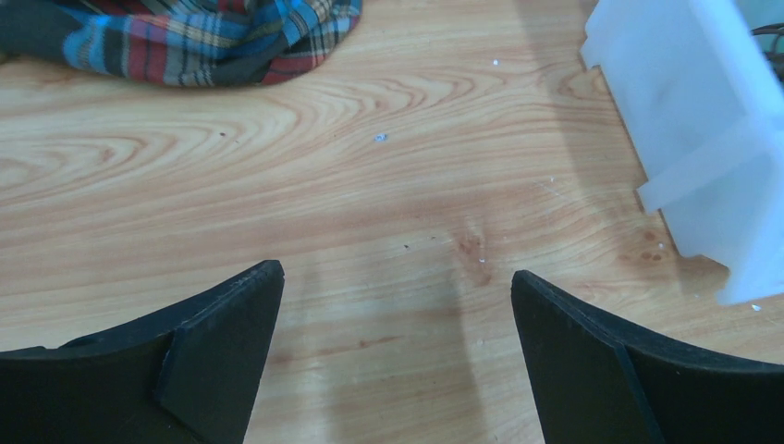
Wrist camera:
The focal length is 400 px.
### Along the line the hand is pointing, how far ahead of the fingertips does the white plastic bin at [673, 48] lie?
8.6cm

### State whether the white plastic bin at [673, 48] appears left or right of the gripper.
right

